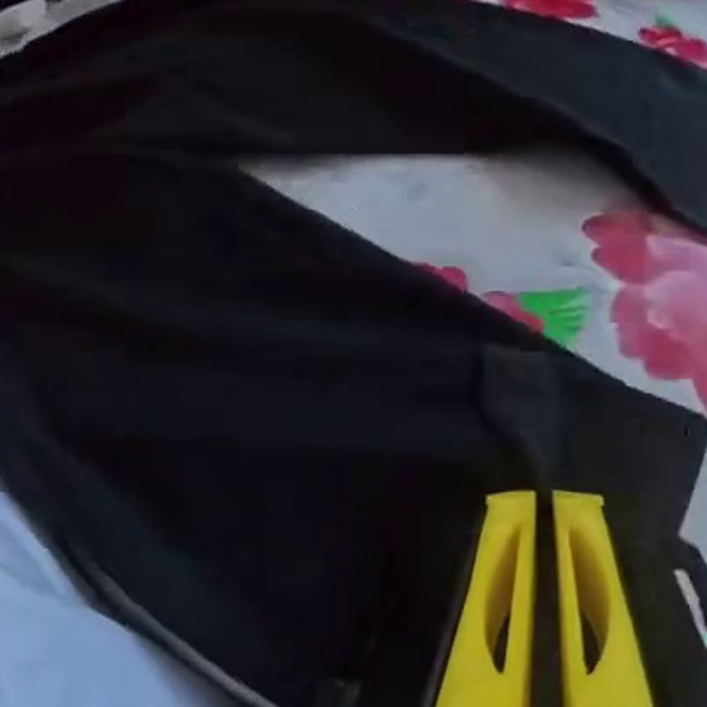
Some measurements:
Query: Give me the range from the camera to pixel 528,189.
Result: 35.7cm or so.
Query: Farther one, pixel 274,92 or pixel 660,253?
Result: Pixel 274,92 is the farther one.
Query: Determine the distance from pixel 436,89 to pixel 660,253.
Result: Somewhere around 22.4cm.
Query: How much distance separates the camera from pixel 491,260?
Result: It's 33.5cm away.
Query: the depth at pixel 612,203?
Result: Somewhere near 34.0cm.
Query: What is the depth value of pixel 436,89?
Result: Around 39.8cm.
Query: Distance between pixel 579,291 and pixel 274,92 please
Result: They're about 31.9cm apart.
